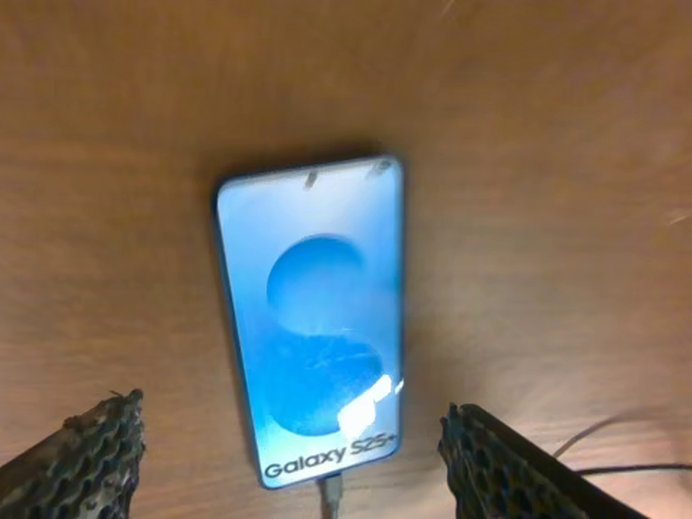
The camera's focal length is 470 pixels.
Input: The spot at pixel (584, 264) is how far from the camera?
A) 261 millimetres
B) 905 millimetres
C) 1686 millimetres
D) 486 millimetres
Output: A)
Input: The spot at pixel (123, 394) is how far from the camera?
A) 1043 millimetres
B) 589 millimetres
C) 188 millimetres
D) 332 millimetres
Output: C)
Input: The spot at pixel (420, 492) is how far from the camera?
A) 93 millimetres
B) 282 millimetres
C) 162 millimetres
D) 54 millimetres
Output: B)
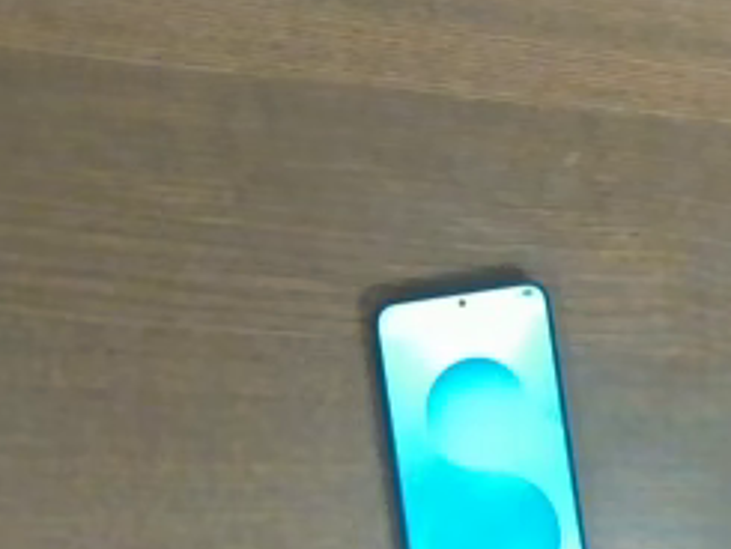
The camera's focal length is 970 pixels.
Input: The spot at pixel (675, 383) is how far from the camera?
A) 712 millimetres
B) 424 millimetres
Output: B)
Input: The spot at pixel (228, 49) is how far from the camera?
A) 198 millimetres
B) 98 millimetres
C) 400 millimetres
Output: C)
Input: The spot at pixel (216, 177) is how far from the camera?
A) 578 millimetres
B) 397 millimetres
C) 842 millimetres
D) 272 millimetres
Output: B)
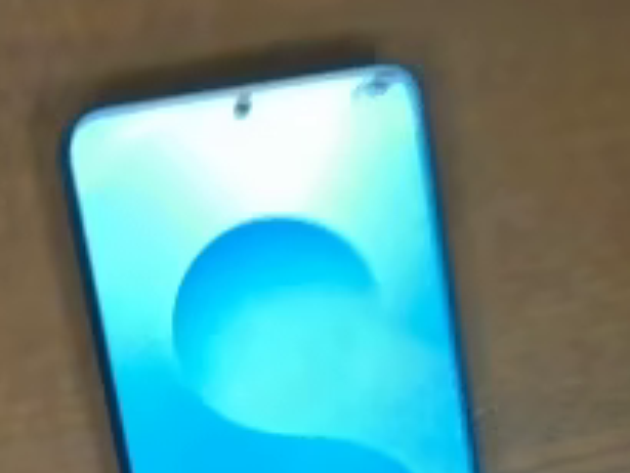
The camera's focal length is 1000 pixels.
Input: The spot at pixel (434, 170) is how far from the camera?
A) 123 millimetres
B) 224 millimetres
C) 743 millimetres
D) 408 millimetres
Output: B)
Input: The spot at pixel (318, 391) is how far from the camera?
A) 809 millimetres
B) 415 millimetres
C) 1580 millimetres
D) 212 millimetres
Output: D)
Input: The spot at pixel (523, 191) is how far from the camera?
A) 52 millimetres
B) 25 millimetres
C) 228 millimetres
D) 109 millimetres
Output: C)
